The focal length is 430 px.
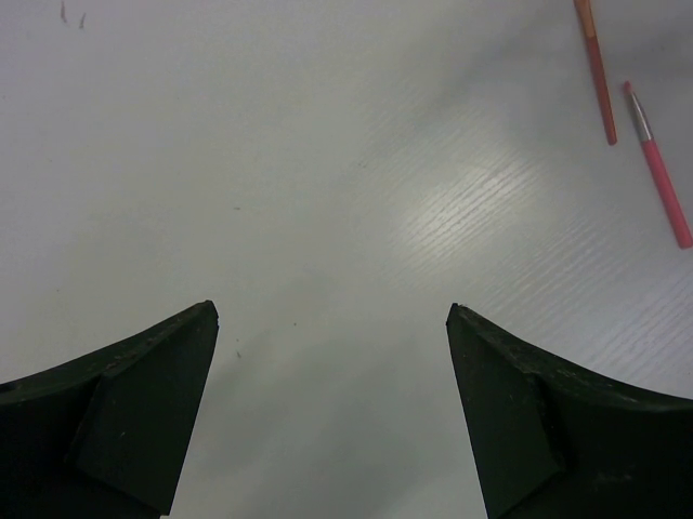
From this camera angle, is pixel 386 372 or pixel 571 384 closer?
pixel 571 384

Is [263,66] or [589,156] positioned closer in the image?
[589,156]

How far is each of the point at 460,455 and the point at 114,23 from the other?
0.369 metres

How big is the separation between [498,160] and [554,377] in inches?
8.04

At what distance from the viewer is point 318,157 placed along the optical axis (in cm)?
27.3

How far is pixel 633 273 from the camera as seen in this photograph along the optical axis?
0.247 m

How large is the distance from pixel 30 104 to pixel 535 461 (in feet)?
1.219

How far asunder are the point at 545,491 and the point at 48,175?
0.341 m

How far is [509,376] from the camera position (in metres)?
0.093

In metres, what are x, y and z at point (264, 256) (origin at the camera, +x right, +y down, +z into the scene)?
(-0.055, -0.002, 0.271)

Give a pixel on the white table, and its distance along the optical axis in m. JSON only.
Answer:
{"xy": [325, 162], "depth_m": 0.272}

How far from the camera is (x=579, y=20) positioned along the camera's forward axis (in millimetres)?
263

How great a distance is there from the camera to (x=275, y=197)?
273 mm

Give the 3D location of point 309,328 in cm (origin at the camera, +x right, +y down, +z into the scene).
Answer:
(-2.6, 4.2, 26.4)

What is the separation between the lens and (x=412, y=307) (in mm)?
259

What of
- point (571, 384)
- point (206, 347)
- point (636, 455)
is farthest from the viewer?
point (206, 347)

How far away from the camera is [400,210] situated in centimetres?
26.4

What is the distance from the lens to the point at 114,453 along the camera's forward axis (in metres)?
0.085
